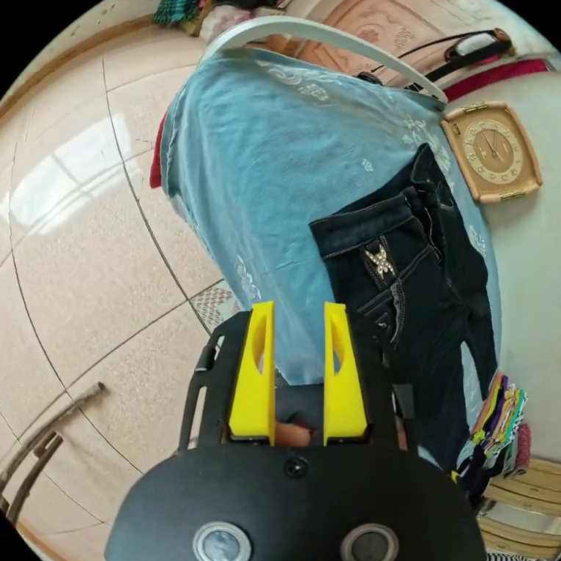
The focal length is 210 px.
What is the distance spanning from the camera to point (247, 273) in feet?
1.263

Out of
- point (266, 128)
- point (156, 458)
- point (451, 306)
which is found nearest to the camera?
point (266, 128)

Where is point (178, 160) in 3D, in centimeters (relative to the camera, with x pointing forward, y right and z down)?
(39.9, -23.1, -27.6)

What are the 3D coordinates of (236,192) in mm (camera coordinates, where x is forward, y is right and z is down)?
(281, -64, -127)

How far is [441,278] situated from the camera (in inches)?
15.04

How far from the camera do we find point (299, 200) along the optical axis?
28.2 centimetres

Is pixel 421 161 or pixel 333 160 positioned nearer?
pixel 333 160

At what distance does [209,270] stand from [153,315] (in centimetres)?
31.0

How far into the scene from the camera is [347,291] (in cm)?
27.4

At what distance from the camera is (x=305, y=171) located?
29.0 cm

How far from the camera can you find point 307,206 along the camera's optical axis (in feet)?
0.937

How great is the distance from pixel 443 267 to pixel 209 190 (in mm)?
523

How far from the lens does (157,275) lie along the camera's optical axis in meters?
0.806

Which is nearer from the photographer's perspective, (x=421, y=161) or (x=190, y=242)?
(x=421, y=161)

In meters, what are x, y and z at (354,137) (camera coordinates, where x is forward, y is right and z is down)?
(0.354, 0.142, -0.299)

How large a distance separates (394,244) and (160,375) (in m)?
0.934

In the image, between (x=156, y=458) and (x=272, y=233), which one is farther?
(x=156, y=458)

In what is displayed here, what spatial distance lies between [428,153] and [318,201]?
19.28 inches

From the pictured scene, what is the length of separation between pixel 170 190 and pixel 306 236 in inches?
17.31

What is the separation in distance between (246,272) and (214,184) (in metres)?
0.170

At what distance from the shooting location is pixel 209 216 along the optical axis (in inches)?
16.12

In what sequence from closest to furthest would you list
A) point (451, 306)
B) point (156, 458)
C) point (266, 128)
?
point (266, 128)
point (451, 306)
point (156, 458)

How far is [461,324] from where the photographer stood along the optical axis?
394 mm
